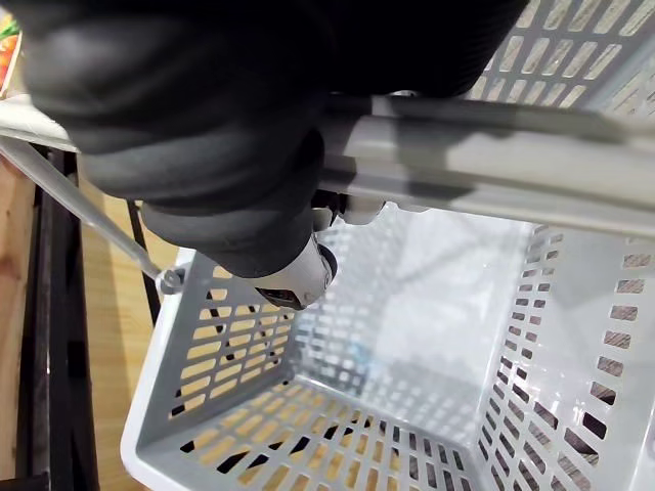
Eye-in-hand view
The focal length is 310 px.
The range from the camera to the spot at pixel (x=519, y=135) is 5.2 cm.
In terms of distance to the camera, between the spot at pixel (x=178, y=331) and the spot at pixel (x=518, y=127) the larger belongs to the spot at pixel (x=178, y=331).
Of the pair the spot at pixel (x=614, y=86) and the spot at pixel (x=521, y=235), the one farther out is the spot at pixel (x=521, y=235).
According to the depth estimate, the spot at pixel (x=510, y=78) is 21.3 cm from the camera.
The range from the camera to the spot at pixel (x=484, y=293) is 29.8 cm.
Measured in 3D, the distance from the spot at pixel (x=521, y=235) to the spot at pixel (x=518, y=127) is 28.6 cm.
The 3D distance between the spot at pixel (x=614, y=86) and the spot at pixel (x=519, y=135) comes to 22.0 cm.
